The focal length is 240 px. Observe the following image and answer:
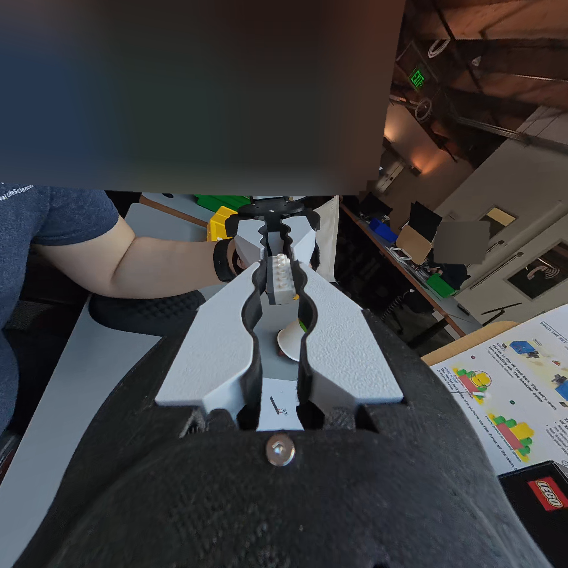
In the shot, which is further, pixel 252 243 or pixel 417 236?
pixel 417 236

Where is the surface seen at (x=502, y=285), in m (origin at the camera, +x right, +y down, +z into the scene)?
(3.470, 0.016, 3.780)

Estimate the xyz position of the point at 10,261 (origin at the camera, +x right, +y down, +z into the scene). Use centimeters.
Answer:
(-26.5, -2.2, 23.1)

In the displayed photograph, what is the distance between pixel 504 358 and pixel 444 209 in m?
5.523

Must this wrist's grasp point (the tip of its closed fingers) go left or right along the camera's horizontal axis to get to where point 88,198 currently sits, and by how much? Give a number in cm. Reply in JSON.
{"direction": "left", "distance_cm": 24.2}

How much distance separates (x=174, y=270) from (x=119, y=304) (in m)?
0.114

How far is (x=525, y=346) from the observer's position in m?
0.430

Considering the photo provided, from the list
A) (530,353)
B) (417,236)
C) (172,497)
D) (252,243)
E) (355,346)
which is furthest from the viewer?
(417,236)

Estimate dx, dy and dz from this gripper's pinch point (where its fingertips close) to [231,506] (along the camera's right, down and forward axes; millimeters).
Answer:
(-8, 53, -111)

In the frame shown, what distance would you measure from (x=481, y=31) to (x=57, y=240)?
509.1 centimetres

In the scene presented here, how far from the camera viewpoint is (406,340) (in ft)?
9.623

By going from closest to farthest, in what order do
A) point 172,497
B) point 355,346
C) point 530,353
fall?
point 172,497, point 355,346, point 530,353

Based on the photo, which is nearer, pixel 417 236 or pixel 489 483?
pixel 489 483

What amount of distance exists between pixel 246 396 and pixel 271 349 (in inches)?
18.30

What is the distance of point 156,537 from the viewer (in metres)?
0.039

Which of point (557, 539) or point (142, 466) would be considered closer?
point (142, 466)

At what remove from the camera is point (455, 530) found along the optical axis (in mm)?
40

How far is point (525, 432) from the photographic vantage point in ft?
1.259

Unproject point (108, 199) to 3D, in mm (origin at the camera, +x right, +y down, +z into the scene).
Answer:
(-244, -117, 332)

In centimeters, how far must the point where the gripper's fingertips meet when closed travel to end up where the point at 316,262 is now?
8.6

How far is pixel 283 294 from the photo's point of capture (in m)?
0.125

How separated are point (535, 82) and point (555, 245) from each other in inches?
96.83

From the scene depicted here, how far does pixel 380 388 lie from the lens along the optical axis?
0.217 ft

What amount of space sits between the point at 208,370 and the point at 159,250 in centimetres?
34.6

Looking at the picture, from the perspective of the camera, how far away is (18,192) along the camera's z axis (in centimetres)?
22.0

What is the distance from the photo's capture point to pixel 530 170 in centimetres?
386.8

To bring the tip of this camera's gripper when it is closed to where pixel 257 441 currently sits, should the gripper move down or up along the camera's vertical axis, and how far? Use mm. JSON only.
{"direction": "down", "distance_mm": 47}
